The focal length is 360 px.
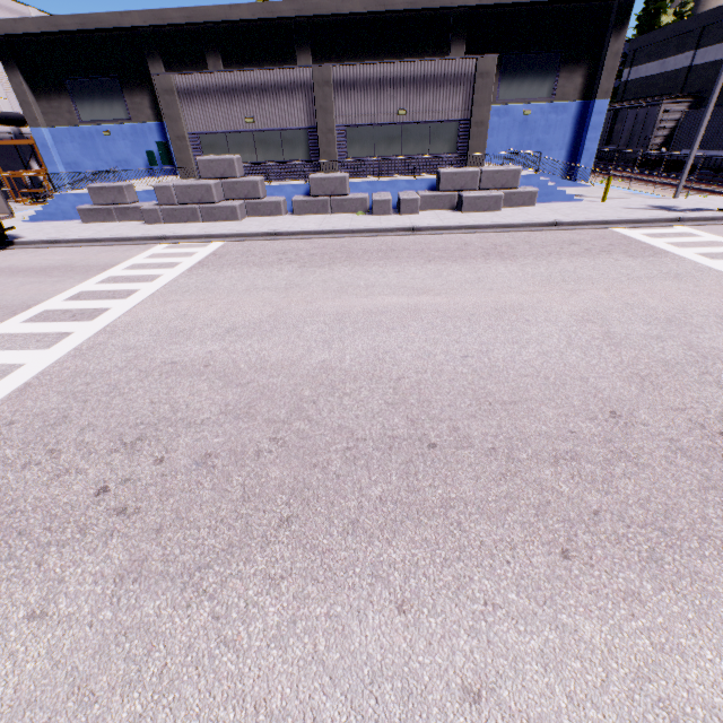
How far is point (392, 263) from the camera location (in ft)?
39.2

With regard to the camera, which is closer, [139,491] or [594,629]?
[594,629]

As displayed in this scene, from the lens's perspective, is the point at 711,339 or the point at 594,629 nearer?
the point at 594,629

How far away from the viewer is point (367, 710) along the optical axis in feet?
8.66

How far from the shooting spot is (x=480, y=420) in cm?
525

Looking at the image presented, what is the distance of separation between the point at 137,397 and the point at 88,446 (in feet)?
3.79

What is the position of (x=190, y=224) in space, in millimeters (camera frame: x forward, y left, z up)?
(18078, 8559, 6864)

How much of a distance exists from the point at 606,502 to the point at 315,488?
3.29 metres

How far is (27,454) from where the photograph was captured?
5.03 meters

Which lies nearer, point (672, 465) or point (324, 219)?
point (672, 465)

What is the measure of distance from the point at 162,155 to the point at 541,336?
102 feet

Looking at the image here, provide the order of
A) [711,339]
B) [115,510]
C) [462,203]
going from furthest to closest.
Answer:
[462,203], [711,339], [115,510]

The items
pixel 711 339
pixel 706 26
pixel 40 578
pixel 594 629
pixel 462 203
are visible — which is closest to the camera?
pixel 594 629

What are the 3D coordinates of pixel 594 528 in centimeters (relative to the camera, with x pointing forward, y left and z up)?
(377, -244, -174)

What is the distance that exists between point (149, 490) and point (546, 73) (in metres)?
32.6

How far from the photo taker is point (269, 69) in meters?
17.9

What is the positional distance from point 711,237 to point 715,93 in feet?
29.5

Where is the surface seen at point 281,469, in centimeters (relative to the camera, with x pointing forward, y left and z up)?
(462, 102, -138)

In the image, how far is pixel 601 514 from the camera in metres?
3.90

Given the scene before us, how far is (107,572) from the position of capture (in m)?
3.58

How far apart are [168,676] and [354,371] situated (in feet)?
14.9

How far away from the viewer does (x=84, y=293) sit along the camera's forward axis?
10.7 m

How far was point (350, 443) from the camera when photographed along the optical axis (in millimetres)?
4965
